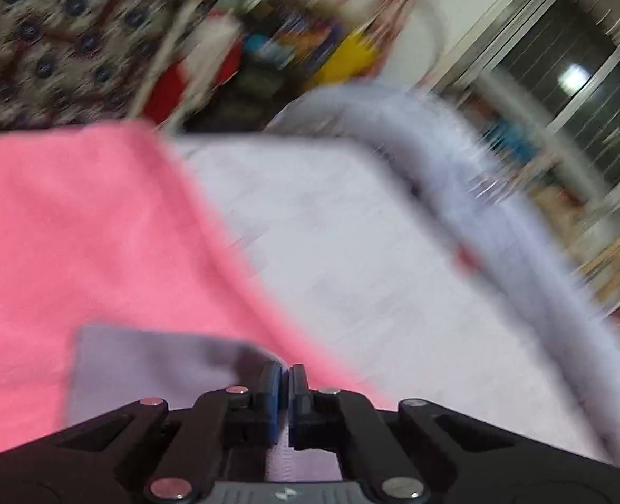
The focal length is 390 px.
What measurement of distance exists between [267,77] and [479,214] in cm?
114.4

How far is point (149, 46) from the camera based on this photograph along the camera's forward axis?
40.55 inches

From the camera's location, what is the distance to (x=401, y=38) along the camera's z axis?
6.373ft

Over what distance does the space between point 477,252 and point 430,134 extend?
0.241 metres

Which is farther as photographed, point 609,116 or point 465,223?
point 609,116

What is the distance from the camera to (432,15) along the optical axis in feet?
6.053

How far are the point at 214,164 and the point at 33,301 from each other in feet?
0.737

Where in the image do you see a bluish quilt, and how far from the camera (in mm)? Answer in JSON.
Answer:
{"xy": [467, 193], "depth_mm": 714}

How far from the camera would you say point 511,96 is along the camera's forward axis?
2395 mm

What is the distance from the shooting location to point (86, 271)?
173 millimetres

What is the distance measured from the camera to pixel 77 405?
0.132m

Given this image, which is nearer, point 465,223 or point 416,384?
point 416,384

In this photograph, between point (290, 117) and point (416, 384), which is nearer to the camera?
point (416, 384)

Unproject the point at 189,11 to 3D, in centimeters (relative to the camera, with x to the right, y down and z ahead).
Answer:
(-35.4, -74.6, 100.9)

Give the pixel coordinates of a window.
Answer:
[578,85]

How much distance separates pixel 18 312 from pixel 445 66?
7.408 feet

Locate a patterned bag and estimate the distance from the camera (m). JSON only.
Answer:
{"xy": [66, 43], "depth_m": 0.805}

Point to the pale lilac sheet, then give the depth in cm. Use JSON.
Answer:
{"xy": [340, 254], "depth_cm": 40.1}

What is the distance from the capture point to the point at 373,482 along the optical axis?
59mm

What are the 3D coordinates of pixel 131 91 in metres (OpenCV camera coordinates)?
(-0.560, -0.522, 1.097)

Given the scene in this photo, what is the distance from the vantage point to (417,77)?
6.545ft

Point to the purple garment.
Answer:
[151,365]
